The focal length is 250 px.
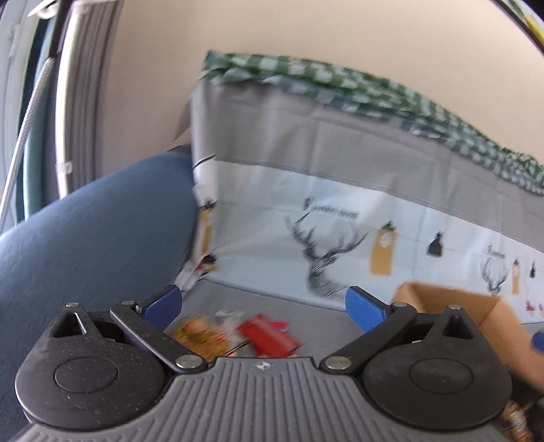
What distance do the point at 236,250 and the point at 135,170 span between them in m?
0.261

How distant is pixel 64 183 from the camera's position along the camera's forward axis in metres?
0.492

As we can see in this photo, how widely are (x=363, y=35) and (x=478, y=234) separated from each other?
2.275 ft

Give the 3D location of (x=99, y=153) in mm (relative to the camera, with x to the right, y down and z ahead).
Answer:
(-579, -261, 718)

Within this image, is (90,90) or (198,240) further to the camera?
(90,90)

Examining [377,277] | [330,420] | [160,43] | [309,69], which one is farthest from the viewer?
[160,43]

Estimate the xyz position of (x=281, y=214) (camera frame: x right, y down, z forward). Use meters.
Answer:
(0.036, -0.030, 0.548)

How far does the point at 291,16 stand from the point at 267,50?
14.1 centimetres

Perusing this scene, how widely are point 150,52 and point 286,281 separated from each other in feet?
2.563

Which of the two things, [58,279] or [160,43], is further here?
[160,43]

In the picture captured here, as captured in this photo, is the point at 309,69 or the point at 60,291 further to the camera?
the point at 309,69

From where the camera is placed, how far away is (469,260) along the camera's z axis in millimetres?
554

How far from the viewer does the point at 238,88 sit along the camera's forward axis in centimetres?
49.3

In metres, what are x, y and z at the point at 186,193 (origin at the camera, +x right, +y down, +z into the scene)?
(-0.138, -0.060, 0.425)

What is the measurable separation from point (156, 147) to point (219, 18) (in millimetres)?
460

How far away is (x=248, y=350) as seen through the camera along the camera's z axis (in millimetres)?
321

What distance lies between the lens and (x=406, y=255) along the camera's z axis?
1.845 feet

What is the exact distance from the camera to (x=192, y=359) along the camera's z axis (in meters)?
0.062

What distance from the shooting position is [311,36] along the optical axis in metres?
0.577

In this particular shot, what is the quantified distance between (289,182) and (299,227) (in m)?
0.100

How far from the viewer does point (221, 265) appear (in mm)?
502

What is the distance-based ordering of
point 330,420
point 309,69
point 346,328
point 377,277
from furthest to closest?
point 377,277 → point 309,69 → point 346,328 → point 330,420

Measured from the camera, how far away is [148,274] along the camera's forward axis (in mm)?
268
